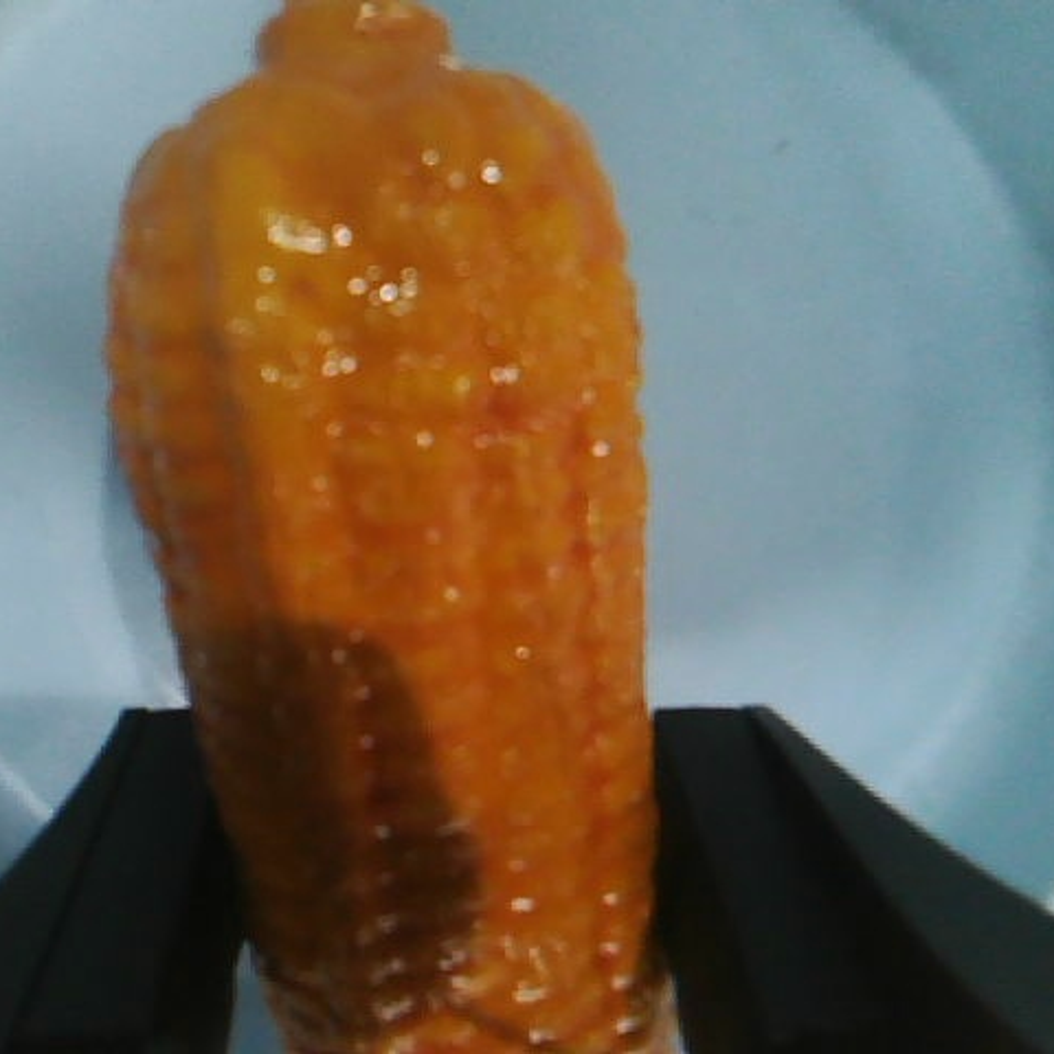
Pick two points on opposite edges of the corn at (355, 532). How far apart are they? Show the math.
True span ≈ 4.0 cm
Opposite edges: (157, 542), (647, 519)
Span in pixels = sqrt((647 - 157)^2 + (542 - 519)^2) = 491 px
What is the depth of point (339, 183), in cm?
7.4
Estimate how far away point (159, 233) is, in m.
0.076
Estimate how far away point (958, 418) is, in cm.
14.1
